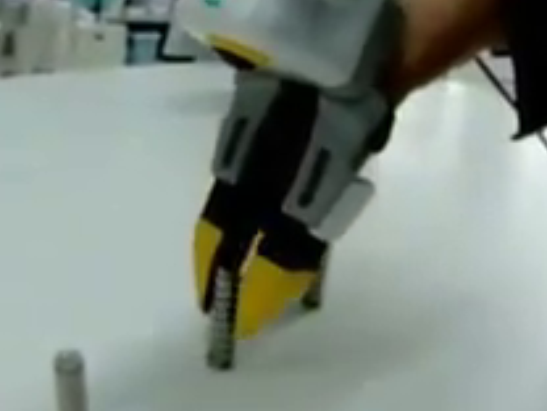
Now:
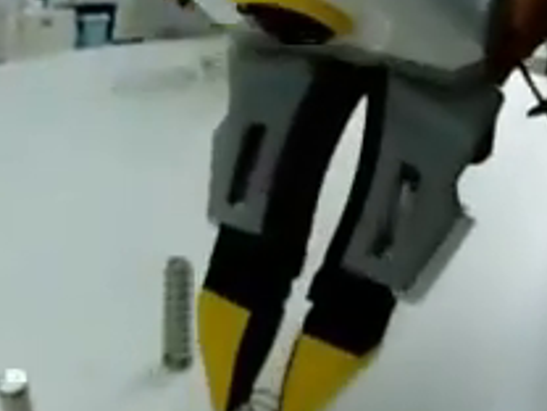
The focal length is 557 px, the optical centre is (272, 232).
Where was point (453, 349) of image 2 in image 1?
[481, 371]
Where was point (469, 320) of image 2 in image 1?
[498, 345]
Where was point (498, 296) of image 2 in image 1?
[527, 325]
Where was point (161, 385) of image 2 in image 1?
[200, 384]
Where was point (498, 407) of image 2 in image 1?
out of view
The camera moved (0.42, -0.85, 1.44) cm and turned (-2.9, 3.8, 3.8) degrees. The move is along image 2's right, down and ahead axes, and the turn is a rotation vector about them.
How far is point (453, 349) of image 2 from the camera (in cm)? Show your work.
Match in image 1: (481, 371)
Lens distortion: too large to triangulate
Depth by eye ≈ 30.8 cm
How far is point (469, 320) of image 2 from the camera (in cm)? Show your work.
Match in image 1: (498, 345)
Lens distortion: too large to triangulate
Depth by eye ≈ 33.5 cm
